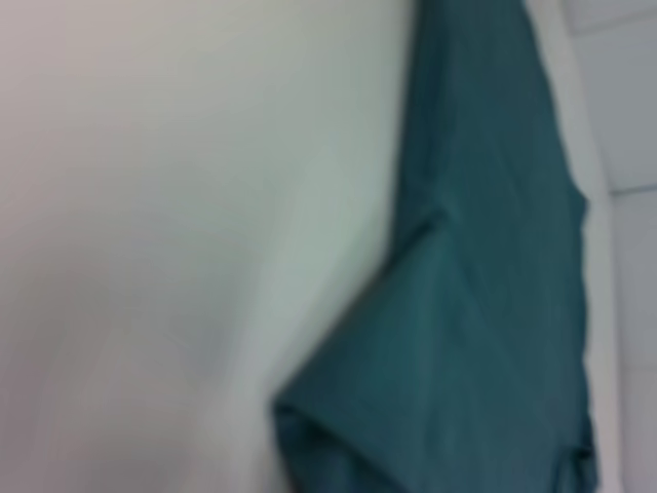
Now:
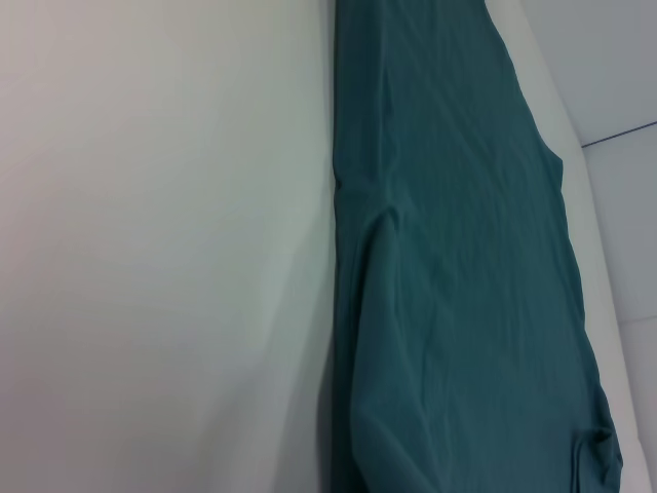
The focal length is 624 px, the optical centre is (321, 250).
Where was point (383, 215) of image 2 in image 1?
[435, 214]
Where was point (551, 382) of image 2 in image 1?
[548, 397]
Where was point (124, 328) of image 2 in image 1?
[252, 253]
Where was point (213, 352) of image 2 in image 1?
[302, 288]
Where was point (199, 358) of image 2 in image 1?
[293, 290]
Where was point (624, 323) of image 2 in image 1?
[623, 366]
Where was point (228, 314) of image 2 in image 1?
[314, 263]
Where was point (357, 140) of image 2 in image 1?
[422, 147]
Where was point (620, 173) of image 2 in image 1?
[642, 223]
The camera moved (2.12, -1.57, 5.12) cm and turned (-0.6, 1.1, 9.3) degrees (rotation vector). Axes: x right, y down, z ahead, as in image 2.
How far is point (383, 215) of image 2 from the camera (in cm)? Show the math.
In image 1: (435, 214)
Lens distortion: small
With the camera's turn undone = (435, 214) rotated by (0.6, -1.1, -9.3) degrees = (415, 191)
Parallax in x = 415 − 383 = 32 px
Pixels from centre = 415 − 321 = 94 px
Depth = (focal length × move right − pixels from centre × move ahead) ÷ parallax = (624 × 2.12 − 94 × 5.12) ÷ 32 = (1322.88 − 481.28) ÷ 32 = 841.6 ÷ 32 = 26.3 cm
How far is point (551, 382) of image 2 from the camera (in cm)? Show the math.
In image 1: (548, 397)
Lens distortion: small
With the camera's turn undone = (548, 397) rotated by (0.6, -1.1, -9.3) degrees = (554, 352)
Parallax in y = 352 − 382 = -30 px
Pixels from centre = 352 − 250 = 102 px
Depth = (focal length × move down − pixels from centre × move ahead) ÷ parallax = (624 × (-1.57) − 102 × 5.12) ÷ (-30) = (-979.68 − 522.24) ÷ (-30) = -1501.92 ÷ (-30) = 50.1 cm
